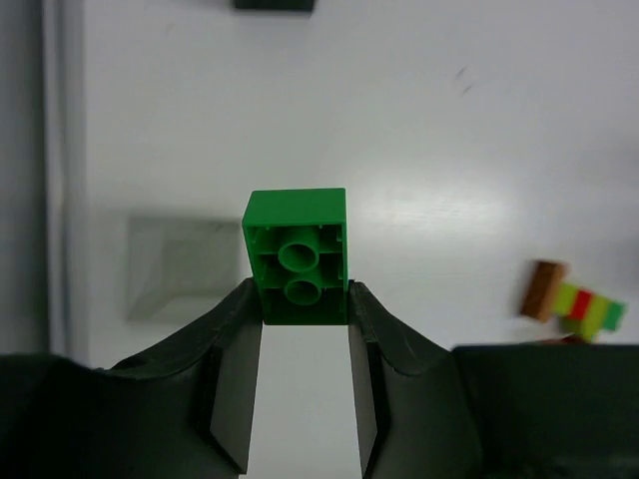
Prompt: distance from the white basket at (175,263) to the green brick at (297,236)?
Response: Around 10.6 inches.

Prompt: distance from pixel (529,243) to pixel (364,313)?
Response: Around 14.2 inches.

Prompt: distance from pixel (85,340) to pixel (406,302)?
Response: Around 12.0 inches.

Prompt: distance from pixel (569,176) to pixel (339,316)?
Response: Around 14.7 inches.

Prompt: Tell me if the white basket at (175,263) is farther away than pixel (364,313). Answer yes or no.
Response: Yes.

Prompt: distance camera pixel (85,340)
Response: Around 14.0 inches.

